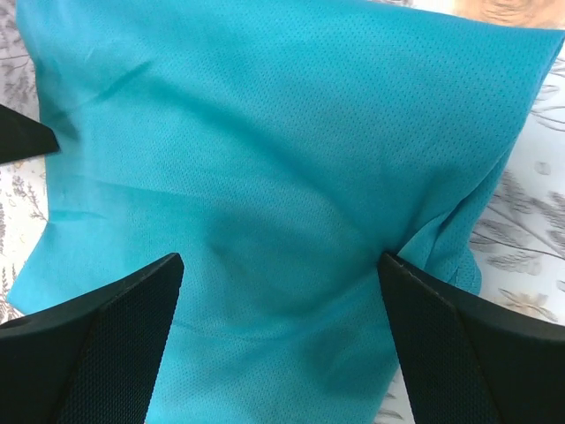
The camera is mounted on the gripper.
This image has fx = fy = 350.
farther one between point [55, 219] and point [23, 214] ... point [23, 214]
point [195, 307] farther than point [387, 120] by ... 2 inches
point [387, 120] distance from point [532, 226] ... 3 inches
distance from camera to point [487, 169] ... 4 inches
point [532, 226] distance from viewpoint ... 5 inches
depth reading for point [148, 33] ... 6 inches
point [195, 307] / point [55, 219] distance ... 5 inches
